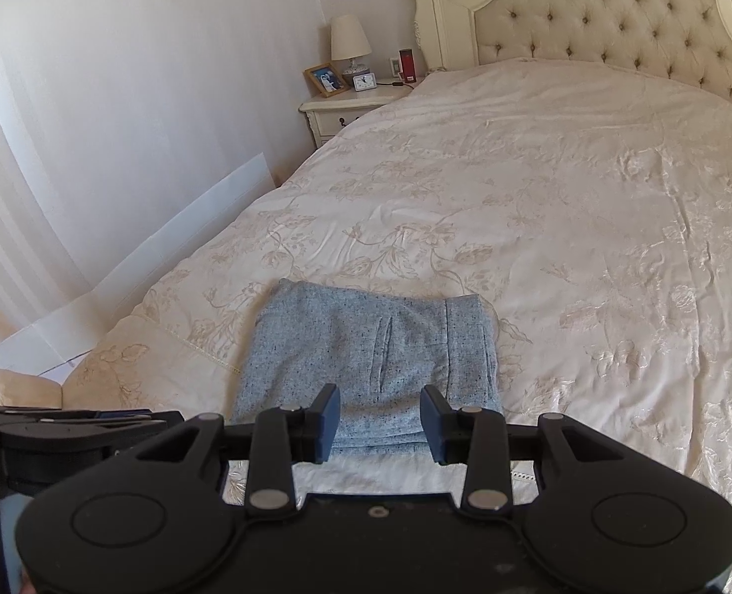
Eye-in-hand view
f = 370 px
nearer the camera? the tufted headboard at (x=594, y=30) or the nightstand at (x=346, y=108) The nearer one is the tufted headboard.
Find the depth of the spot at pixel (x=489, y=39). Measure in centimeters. About 134.2 cm from the camera.
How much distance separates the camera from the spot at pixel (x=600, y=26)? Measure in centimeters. 102.8 cm from the camera.
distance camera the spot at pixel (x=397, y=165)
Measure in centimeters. About 81.0 cm.
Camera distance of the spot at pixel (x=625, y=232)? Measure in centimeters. About 51.7 cm from the camera.
